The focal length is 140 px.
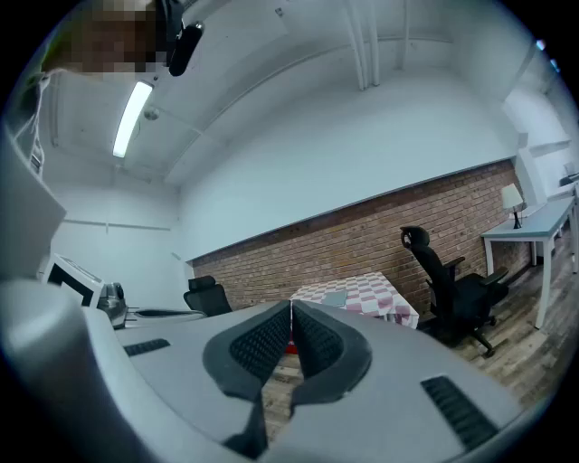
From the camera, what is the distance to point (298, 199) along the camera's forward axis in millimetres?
1384

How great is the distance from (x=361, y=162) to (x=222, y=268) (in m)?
2.34

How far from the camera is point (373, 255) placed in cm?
117.5

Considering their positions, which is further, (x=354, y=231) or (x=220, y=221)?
(x=220, y=221)

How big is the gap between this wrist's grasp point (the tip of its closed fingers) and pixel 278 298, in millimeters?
1651

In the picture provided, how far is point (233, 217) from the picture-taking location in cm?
176.9

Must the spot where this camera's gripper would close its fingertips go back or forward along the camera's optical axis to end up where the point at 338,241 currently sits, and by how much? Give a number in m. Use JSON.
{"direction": "forward", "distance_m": 1.217}

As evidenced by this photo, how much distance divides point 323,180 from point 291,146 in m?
0.60

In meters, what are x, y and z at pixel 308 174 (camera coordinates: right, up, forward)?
(0.190, 0.603, 1.348)

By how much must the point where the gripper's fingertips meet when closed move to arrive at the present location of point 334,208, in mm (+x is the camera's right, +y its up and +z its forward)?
(415, 274, 1126)

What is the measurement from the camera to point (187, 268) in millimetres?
2397

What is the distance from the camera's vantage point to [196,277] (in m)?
2.37

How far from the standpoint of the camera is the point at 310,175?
52.76 inches

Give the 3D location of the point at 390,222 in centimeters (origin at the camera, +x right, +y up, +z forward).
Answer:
(94.3, 9.5, 112.4)

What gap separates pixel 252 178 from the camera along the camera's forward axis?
1662 mm

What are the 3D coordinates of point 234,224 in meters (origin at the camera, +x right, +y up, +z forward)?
(-0.748, 0.098, 1.754)

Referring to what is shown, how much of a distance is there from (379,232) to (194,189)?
10.096 feet

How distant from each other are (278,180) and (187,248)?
2257 mm

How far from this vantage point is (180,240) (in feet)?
8.05

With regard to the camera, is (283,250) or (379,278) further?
(283,250)

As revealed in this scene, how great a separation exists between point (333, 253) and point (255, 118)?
2197mm

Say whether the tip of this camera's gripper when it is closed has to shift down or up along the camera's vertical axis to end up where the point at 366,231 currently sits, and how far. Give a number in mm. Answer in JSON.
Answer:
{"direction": "up", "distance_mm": 54}

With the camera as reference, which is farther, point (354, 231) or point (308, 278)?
point (308, 278)

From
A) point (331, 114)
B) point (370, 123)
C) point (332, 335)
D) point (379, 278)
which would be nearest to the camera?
point (332, 335)

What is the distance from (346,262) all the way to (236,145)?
7.422 feet

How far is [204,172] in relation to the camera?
2.19 metres

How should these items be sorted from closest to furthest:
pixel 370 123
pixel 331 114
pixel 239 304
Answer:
pixel 370 123, pixel 331 114, pixel 239 304
